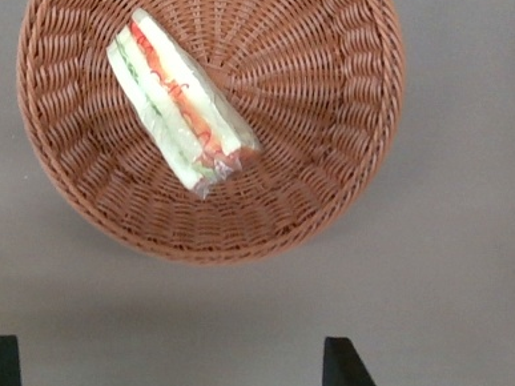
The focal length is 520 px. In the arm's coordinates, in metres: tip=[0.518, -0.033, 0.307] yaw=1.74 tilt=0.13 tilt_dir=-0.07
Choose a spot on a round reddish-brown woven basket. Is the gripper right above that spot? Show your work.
Round reddish-brown woven basket: pixel (312, 52)
Going straight down, the gripper lands at: (201, 182)
Gap right in the image ≈ 0.085 m
Gap up in the image ≈ 0.076 m
Image right, in the arm's axes = (cos(yaw), sin(yaw)) = (cos(1.74), sin(1.74)) = (-0.168, 0.986)
Image up, in the arm's axes = (-sin(yaw), cos(yaw)) = (-0.986, -0.168)
Move = gap right × image right + gap up × image up = 0.085 × (-0.168, 0.986) + 0.076 × (-0.986, -0.168) = (-0.089, 0.071) m
Target = tip + move = (0.518, -0.033) + (-0.089, 0.071) = (0.429, 0.038) m
Distance to move = √((-0.089)² + 0.071²) = 0.114 m
Lined up (within 0.02 m)? 0.114 ≥ 0.02, so no
